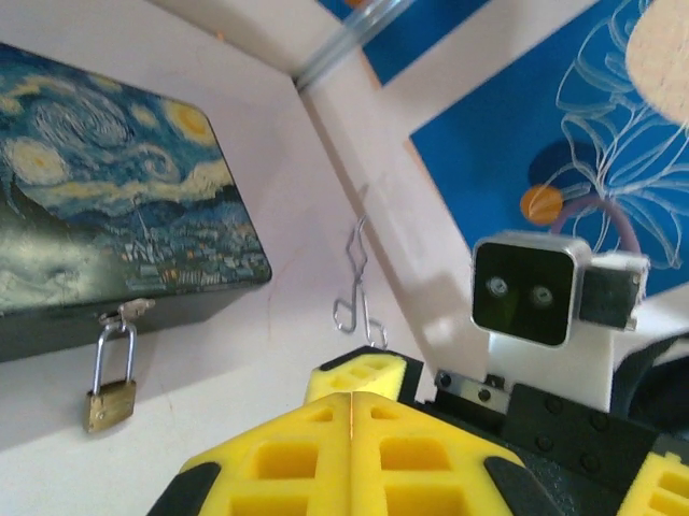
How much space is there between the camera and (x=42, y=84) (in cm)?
26.4

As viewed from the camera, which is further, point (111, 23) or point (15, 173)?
point (111, 23)

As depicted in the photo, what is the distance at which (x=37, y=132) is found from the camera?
0.24 meters

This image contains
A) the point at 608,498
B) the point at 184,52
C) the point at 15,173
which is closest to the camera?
the point at 608,498

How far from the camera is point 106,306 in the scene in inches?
9.24

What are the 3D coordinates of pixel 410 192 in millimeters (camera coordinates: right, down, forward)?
(120, -118, 773)

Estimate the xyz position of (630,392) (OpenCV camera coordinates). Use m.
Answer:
(0.142, 0.068, 0.209)

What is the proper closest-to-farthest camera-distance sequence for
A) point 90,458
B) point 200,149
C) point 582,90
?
point 90,458, point 200,149, point 582,90

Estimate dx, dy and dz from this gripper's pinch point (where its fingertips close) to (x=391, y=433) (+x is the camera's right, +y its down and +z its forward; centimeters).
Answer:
(0.6, -0.5, -2.2)

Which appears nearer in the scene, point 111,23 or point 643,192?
point 111,23

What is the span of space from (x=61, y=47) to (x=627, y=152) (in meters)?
0.71

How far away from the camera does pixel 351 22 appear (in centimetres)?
79.6

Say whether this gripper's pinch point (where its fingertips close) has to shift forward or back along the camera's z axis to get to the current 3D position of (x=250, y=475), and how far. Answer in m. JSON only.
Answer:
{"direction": "back", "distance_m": 0.032}

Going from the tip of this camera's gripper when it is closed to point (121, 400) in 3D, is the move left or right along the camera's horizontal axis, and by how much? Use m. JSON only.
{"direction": "left", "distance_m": 0.147}

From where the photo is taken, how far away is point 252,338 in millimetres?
417

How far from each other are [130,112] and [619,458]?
352 mm

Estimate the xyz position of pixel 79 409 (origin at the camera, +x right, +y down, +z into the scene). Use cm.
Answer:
(-17.2, 9.8, 27.0)

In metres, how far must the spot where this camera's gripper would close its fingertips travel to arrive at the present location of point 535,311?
0.10

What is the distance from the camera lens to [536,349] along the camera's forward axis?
0.18m

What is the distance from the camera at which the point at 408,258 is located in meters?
0.78

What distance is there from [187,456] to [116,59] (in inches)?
16.32

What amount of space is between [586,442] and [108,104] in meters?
0.34

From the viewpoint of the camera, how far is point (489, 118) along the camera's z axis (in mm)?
702

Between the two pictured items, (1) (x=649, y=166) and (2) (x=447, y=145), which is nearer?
(1) (x=649, y=166)

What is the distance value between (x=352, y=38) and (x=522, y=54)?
31.6 cm

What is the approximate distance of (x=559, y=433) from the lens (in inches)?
6.27

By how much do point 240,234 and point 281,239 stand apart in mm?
191
